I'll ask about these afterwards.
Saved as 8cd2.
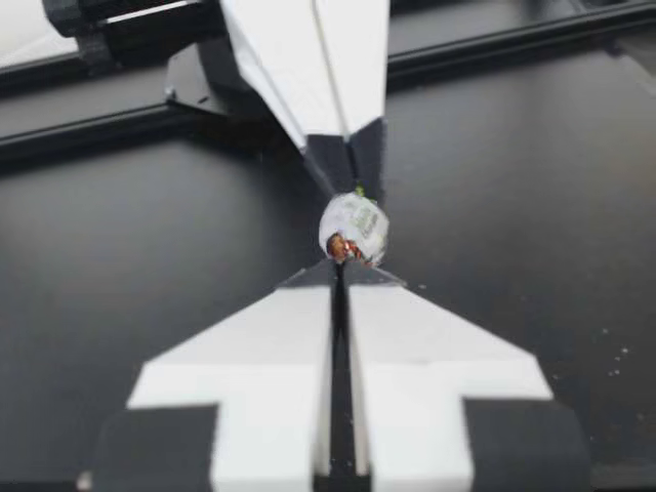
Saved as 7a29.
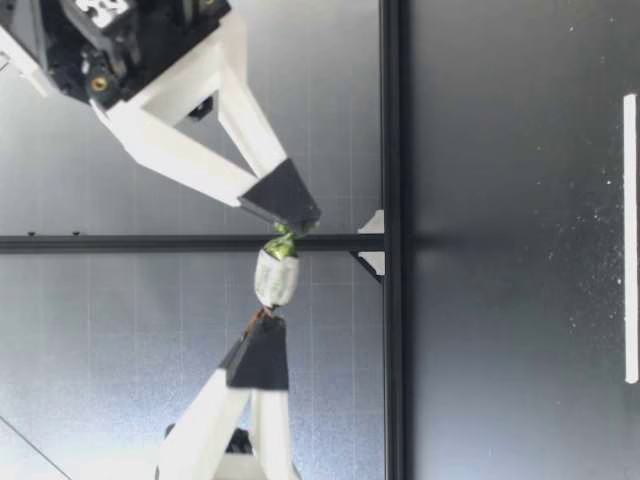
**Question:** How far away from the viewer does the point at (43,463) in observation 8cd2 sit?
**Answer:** approx. 352 millimetres

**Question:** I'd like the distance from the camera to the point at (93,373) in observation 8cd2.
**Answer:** approx. 393 millimetres

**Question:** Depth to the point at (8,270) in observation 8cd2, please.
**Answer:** approx. 481 millimetres

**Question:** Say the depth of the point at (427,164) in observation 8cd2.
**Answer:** approx. 493 millimetres

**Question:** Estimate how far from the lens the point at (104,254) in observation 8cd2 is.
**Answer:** approx. 476 millimetres

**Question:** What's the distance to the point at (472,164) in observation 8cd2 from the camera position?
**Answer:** approx. 484 millimetres

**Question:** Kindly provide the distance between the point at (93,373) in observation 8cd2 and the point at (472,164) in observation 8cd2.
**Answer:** approx. 295 millimetres

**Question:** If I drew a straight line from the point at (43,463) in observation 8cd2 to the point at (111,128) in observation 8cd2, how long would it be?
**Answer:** approx. 335 millimetres

